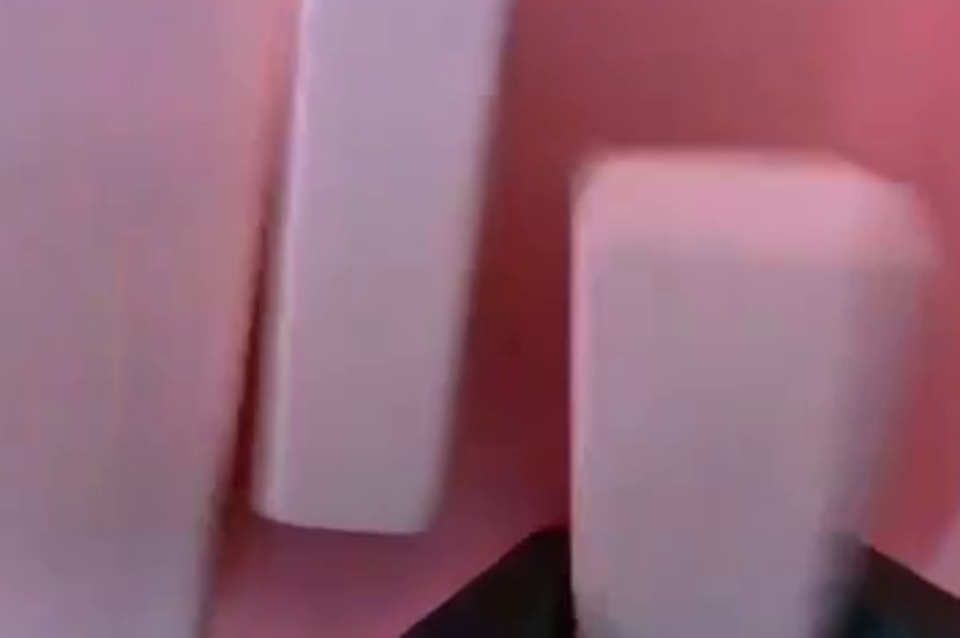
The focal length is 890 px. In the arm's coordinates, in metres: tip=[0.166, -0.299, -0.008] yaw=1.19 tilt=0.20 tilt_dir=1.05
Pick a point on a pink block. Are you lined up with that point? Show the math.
Pink block: pixel (732, 467)
Where the gripper would land: (695, 573)
Offset right in the picture ≈ -0.003 m
Offset up in the picture ≈ 0.023 m
Picture right, in the arm's axes = (cos(yaw), sin(yaw)) = (cos(1.19), sin(1.19)) = (0.372, 0.928)
Picture up, in the arm's axes = (-sin(yaw), cos(yaw)) = (-0.928, 0.372)
Move = offset right · picture right + offset up · picture up = -0.003 · (0.372, 0.928) + 0.023 · (-0.928, 0.372) = (-0.022, 0.006) m
Goal = tip + move = (0.166, -0.299) + (-0.022, 0.006) = (0.144, -0.293) m
Distance to move = √((-0.022)² + 0.006²) = 0.023 m
Lined up (within 0.02 m)? 0.023 ≥ 0.02, so no
